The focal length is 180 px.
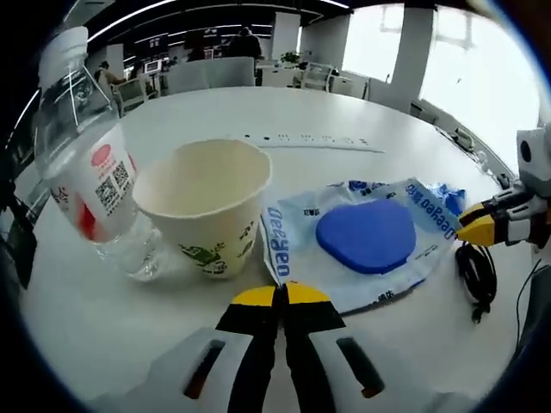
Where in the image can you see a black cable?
[477, 274]

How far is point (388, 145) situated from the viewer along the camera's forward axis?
1.124 ft

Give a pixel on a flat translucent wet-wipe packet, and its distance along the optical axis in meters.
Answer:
(298,243), 0.143 meters

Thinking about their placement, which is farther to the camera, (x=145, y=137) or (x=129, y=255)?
(x=145, y=137)

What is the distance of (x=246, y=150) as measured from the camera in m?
0.101

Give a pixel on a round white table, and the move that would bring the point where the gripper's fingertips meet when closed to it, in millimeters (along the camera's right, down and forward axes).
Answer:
(344, 112), offset (196, -333, 356)

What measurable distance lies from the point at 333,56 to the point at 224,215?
16.437ft

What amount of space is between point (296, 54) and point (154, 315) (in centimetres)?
378.8

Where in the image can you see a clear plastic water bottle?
[91, 172]

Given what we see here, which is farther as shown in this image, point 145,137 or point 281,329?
point 145,137

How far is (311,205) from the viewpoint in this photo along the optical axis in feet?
0.559

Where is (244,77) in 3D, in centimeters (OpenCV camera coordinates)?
(-17.8, -62.7, 72.0)

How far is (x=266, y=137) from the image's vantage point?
11.31 inches

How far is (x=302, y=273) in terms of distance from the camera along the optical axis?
12.6 centimetres

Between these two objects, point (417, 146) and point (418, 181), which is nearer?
point (418, 181)

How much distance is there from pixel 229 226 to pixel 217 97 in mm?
583

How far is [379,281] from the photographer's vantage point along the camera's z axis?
12.0 centimetres

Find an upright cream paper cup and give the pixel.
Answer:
(208, 205)

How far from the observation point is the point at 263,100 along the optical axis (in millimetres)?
479

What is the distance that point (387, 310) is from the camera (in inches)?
4.38

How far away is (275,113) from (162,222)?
394 mm

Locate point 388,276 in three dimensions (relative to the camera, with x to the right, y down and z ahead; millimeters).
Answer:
(88, 59, 123)
